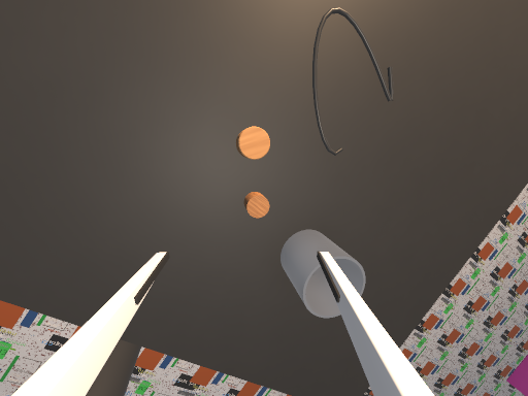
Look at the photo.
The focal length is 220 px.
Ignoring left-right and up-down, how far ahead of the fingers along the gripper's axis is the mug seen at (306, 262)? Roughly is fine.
3 inches along the approach axis.
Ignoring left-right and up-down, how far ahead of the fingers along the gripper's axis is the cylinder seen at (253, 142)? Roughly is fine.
4 inches along the approach axis.
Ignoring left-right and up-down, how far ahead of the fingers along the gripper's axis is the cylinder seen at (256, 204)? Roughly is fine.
4 inches along the approach axis.
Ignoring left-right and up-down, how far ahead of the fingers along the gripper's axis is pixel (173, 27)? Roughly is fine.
5 inches along the approach axis.
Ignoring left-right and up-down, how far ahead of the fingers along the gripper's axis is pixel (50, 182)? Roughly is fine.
4 inches along the approach axis.
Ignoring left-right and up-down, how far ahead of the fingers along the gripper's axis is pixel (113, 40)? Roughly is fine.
5 inches along the approach axis.
